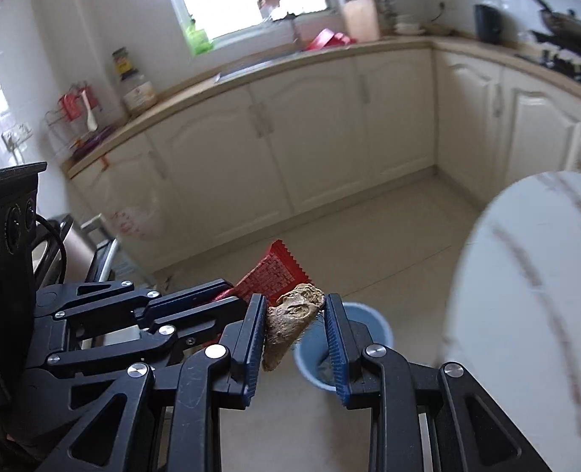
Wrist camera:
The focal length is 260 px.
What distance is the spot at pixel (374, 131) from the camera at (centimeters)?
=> 112.5
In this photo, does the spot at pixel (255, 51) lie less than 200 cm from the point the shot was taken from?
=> yes
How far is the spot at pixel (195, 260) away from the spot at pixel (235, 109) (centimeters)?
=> 81.8
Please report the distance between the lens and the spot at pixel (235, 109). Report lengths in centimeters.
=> 91.4
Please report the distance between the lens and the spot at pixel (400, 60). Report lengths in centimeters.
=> 90.2
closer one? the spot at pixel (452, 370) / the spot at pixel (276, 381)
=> spot at pixel (452, 370)
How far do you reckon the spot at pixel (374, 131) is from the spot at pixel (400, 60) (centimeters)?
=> 37.5
